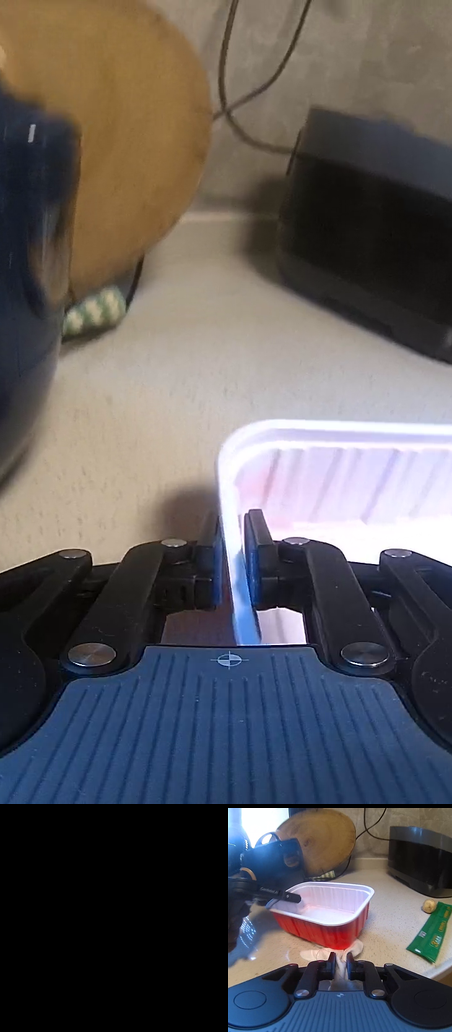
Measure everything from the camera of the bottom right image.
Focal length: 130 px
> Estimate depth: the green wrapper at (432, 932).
199 millimeters.
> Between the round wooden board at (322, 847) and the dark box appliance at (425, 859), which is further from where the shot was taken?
The round wooden board is further away.
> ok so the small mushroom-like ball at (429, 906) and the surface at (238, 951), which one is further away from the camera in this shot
Probably the small mushroom-like ball at (429, 906).
